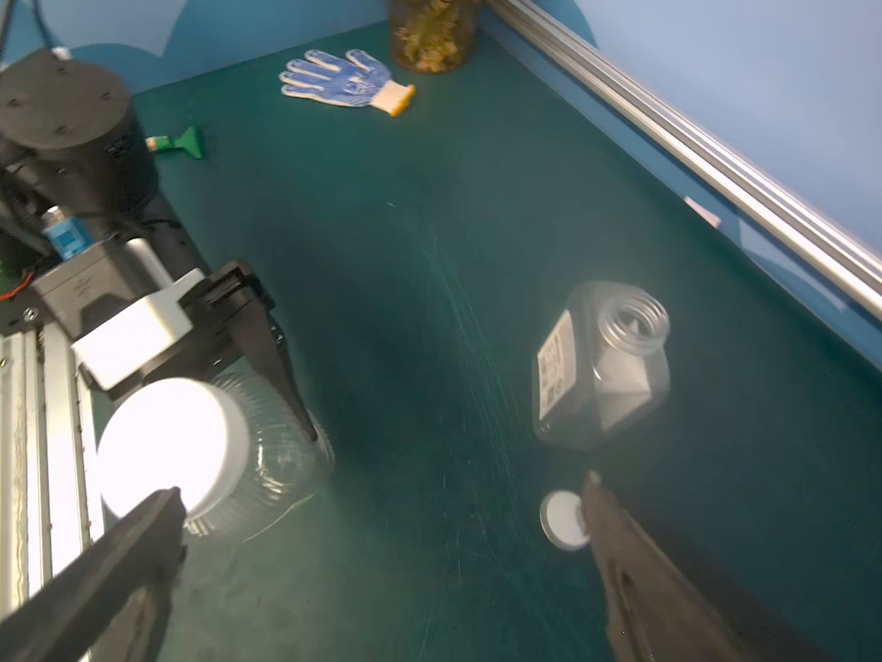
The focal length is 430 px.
The sideways correction needed to align the end effector with the white cap at <177, 434> is 6.8 centimetres to the left.
Measured left/right from the fingertips, the bottle at <602, 363> sits 14.6 centimetres to the right.
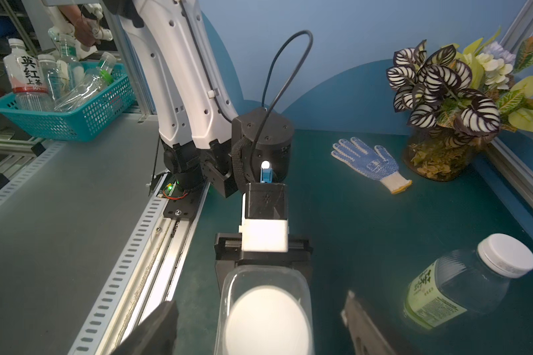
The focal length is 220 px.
The sideways correction needed to align the end effector with the slim bottle at <462, 284> is 24.1 centimetres to the right.
Measured left/right from the fingertips, the white cap at <509, 258> sits 25.6 centimetres to the right.
